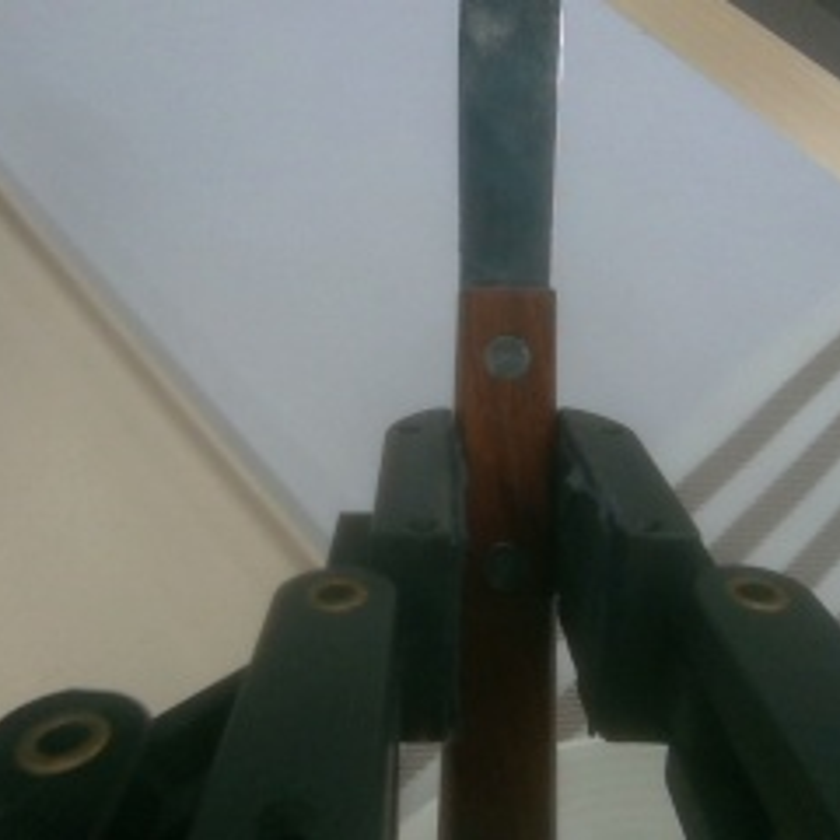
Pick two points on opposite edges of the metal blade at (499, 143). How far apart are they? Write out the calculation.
True size ≈ 1.1 cm
Endpoints: (460, 143), (554, 143)
Size in pixels = 554 - 460 = 94 px
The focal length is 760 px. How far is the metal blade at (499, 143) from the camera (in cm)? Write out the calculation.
Depth = focal length × true size / size in pixels = 760 × 1.1 / 94 = 8.9 cm
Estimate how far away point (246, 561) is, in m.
0.239
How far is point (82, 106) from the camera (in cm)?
32.3
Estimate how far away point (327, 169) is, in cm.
32.3
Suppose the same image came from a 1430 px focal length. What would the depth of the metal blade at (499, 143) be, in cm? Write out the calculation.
Depth = focal length × true size / size in pixels = 1430 × 1.1 / 94 = 16.7 cm
